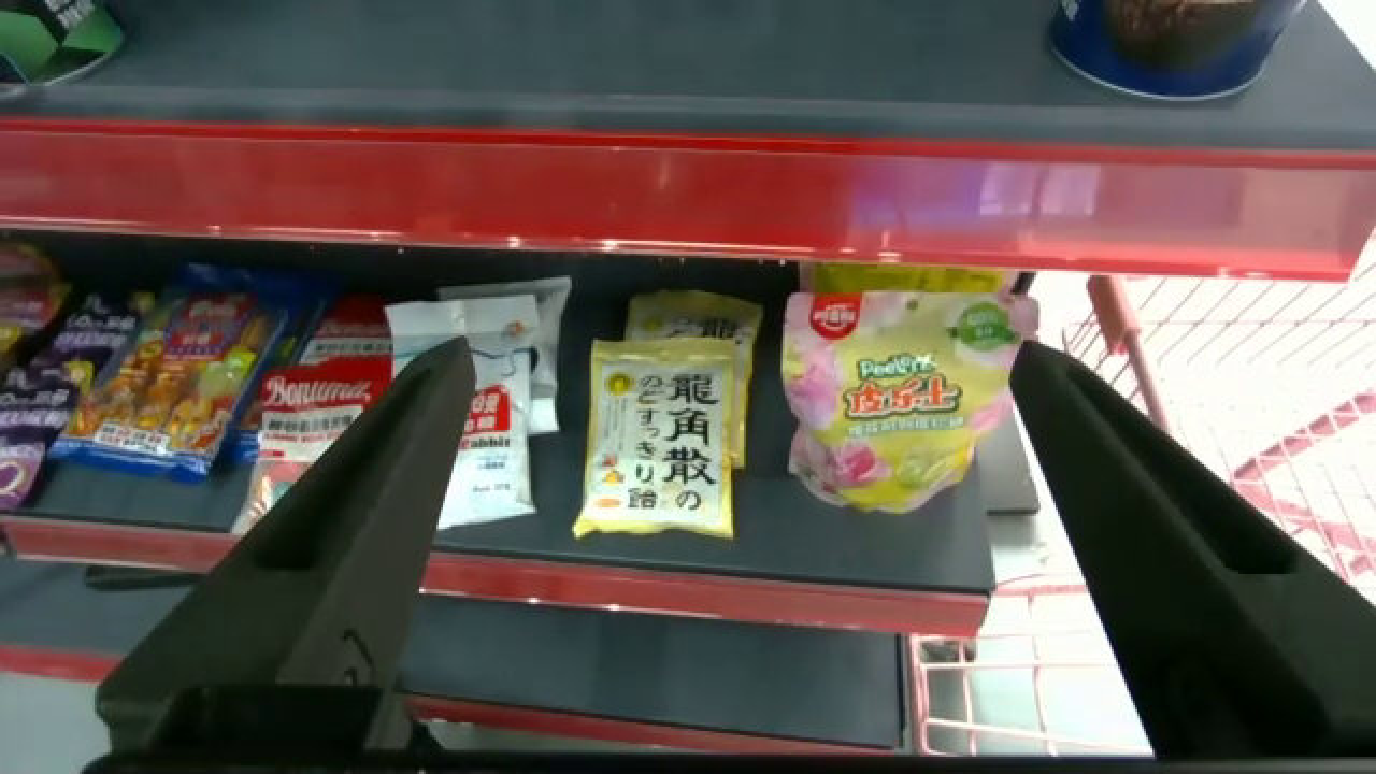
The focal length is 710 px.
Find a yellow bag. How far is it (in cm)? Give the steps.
Position in the image: (661, 439)
Edges: (590, 437), (732, 437)
Size in pixels = 732 - 590 = 142 px
True size ~ 12.4 cm
Depth = focal length * true size / size in pixels = 710 * 12.4 / 142 = 62.0 cm
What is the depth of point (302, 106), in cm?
24.0
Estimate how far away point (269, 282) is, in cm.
73.7
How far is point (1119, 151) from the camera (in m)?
0.21
